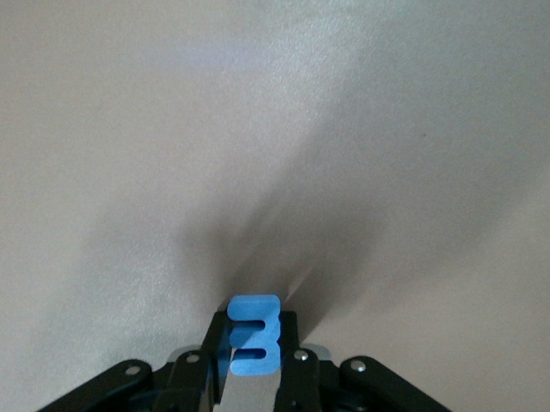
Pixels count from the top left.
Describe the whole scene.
A plain, pale greyish surface with a slight sheen fills most of the view, and soft dark shadows spread across it. At the bottom, two black gripper fingers with visible screws hold a bright blue, curvy piece that looks like a letter or number. Nothing else is clearly visible on the surface.
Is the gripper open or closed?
Closed on an object
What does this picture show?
A black gripper holds a small blue piece, shaped like a rounded 3, E or m, in front of a plain pale surface.
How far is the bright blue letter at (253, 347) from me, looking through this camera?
Relative to the camera, the bright blue letter at (253, 347) sits at a depth of 15.2 centimeters.
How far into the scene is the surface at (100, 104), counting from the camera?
The distance between the lens and the surface at (100, 104) is 14.4 centimeters.
